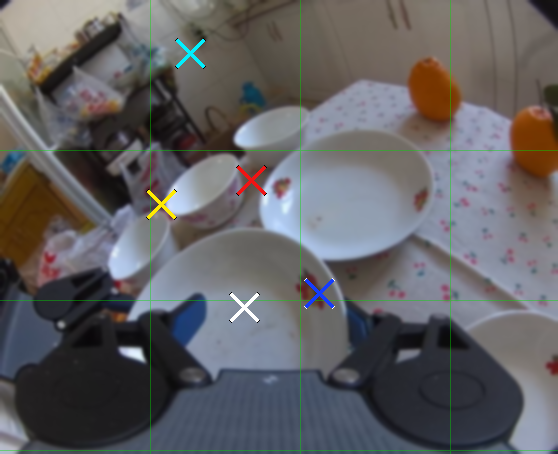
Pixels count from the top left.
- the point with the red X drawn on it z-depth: 37.1 cm.
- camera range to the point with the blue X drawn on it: 13.7 cm.
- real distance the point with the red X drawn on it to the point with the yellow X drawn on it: 97.3 cm.
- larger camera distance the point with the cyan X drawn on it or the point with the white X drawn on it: The point with the cyan X drawn on it.
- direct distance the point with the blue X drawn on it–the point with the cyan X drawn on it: 185.0 cm.
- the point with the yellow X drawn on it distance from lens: 119.7 cm.
